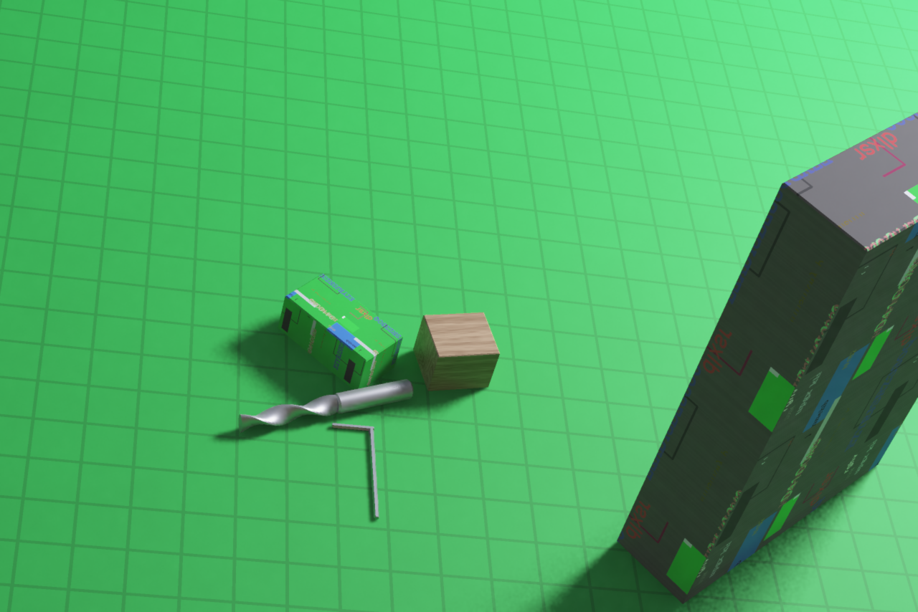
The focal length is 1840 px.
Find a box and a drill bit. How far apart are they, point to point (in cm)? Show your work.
Box: pixel (340, 332), depth ≈ 109.9 cm
Drill bit: pixel (332, 404), depth ≈ 108.5 cm
Offset in the image plane ≈ 4.3 cm
Depth offset = 109.9 − 108.5 = 1.4 cm
Distance = √(offset in the image plane² + depth offset²) = √(4.3² + 1.4²) = 4.5 cm
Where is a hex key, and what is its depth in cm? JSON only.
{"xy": [371, 459], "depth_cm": 107.0}
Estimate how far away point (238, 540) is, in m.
1.01
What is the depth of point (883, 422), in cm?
110.0
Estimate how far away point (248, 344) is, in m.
1.12
